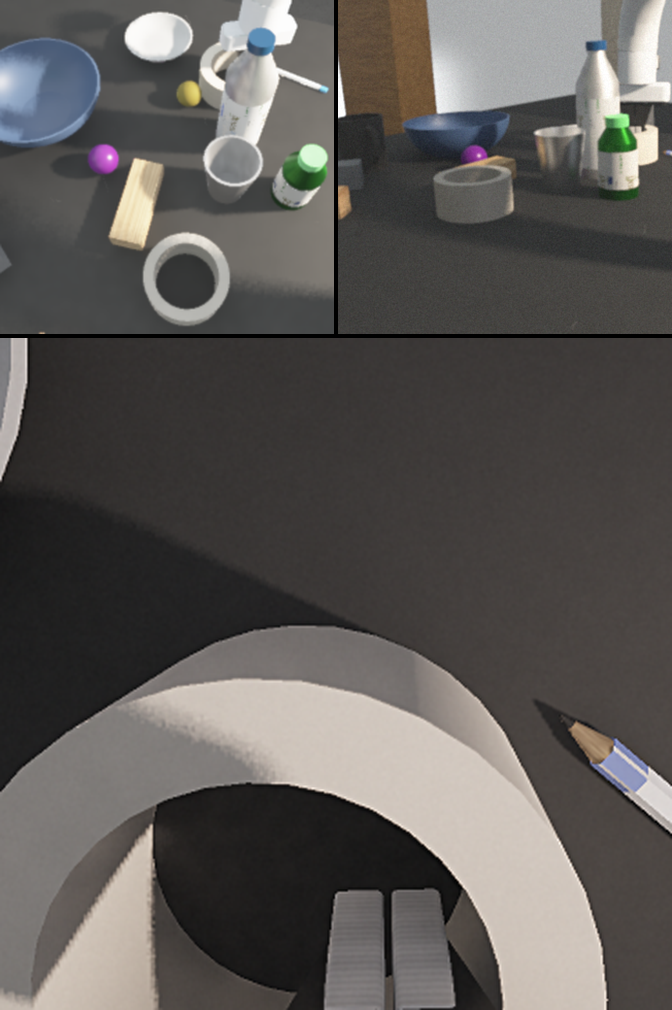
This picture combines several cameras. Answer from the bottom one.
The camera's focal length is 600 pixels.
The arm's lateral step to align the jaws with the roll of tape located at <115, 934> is 56 mm left.
